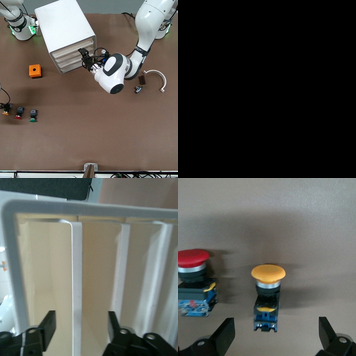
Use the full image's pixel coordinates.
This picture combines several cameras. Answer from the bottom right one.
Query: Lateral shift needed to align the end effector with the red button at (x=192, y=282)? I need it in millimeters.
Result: 97 left
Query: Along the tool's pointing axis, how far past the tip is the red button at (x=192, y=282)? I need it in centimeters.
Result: 0.6
